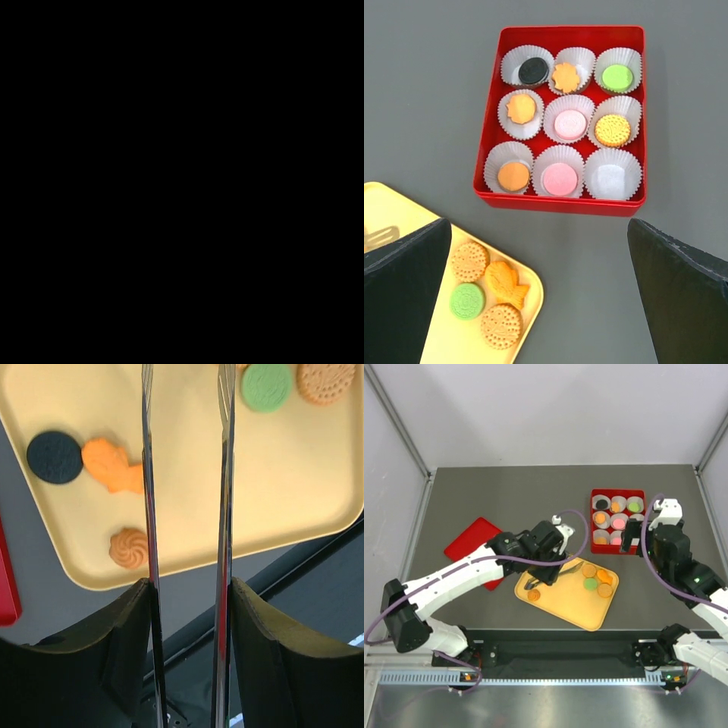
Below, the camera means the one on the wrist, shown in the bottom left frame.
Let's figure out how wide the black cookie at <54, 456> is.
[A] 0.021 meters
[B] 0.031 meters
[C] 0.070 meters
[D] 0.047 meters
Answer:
[D]
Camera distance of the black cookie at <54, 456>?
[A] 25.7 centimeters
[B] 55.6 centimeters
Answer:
[A]
